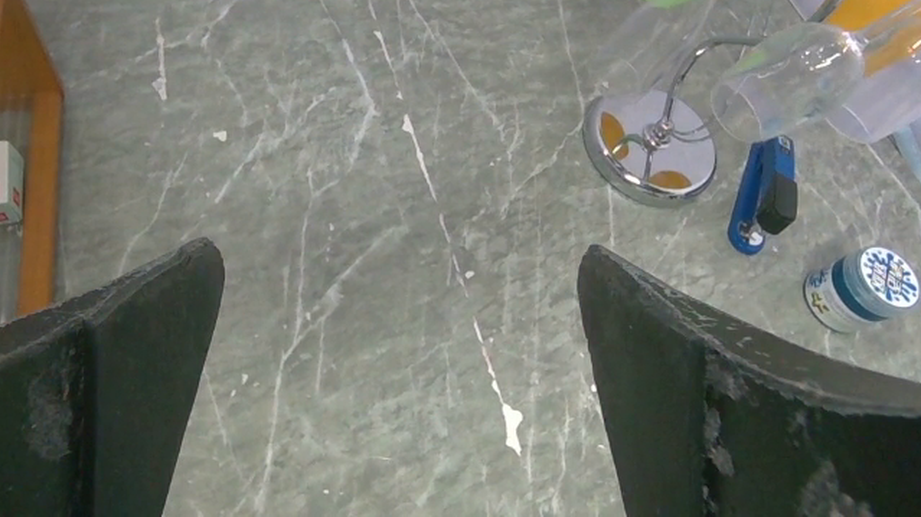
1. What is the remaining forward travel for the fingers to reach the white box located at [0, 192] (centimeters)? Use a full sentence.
Projected onto the approach axis, the distance from the fingertips to the white box located at [0, 192] comes to 19.1 centimeters.
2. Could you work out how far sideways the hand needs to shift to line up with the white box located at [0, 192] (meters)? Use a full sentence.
Laterally, the white box located at [0, 192] lies away from the gripper tips by 0.306 meters to the left.
